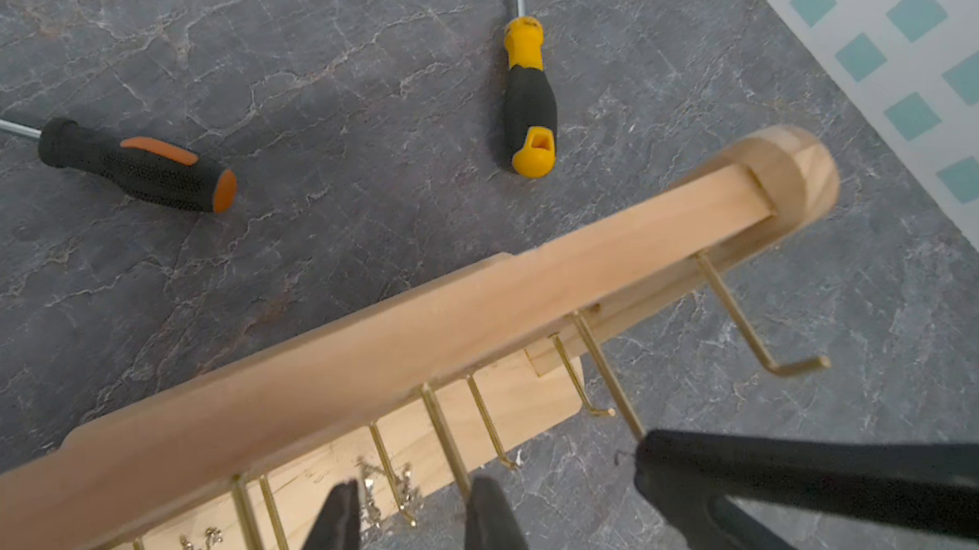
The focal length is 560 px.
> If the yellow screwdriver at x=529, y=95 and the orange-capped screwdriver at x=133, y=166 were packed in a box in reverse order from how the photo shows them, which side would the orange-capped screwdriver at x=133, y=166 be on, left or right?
right
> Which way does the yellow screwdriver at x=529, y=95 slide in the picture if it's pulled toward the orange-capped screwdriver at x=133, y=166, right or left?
left
